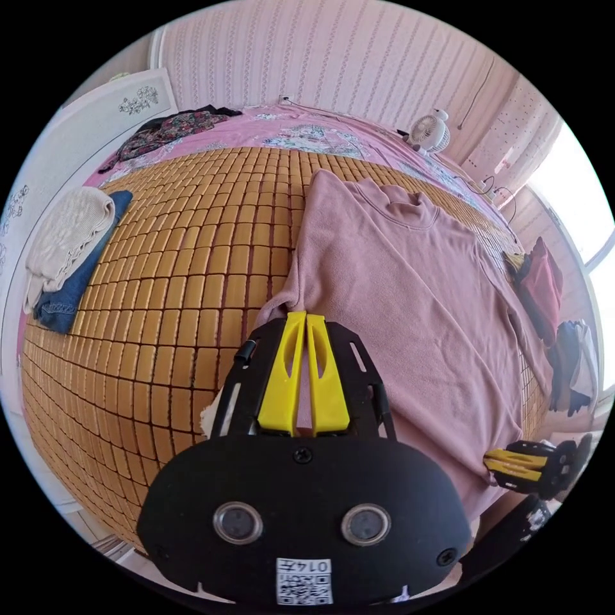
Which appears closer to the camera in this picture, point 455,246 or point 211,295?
point 211,295

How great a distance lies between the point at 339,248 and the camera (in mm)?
223

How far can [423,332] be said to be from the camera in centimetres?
21.6

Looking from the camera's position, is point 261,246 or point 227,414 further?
point 261,246

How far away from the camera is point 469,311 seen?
0.846 feet

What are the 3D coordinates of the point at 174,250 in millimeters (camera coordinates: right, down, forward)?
(-202, -94, 212)

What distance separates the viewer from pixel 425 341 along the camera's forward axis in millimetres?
213

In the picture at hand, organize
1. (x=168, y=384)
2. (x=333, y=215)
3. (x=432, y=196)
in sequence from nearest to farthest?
1. (x=168, y=384)
2. (x=333, y=215)
3. (x=432, y=196)

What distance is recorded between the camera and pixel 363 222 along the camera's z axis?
9.82 inches

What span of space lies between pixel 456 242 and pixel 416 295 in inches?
10.16

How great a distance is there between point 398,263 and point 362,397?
23.4cm

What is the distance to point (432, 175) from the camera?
556 millimetres

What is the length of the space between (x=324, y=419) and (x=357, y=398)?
1.7 centimetres

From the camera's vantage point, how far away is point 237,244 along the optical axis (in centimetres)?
22.9

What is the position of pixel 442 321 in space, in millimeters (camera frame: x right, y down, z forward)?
(200, 10, 231)

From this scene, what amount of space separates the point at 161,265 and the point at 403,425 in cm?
37.5

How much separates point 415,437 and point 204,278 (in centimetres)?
32.6

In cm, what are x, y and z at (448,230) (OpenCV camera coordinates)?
(33.1, -20.0, 33.0)

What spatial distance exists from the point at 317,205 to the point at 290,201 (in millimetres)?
86

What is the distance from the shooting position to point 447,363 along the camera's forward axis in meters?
0.207

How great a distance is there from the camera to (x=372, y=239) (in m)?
0.247

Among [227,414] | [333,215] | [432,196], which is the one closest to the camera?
[227,414]

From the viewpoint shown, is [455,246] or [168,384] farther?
[455,246]
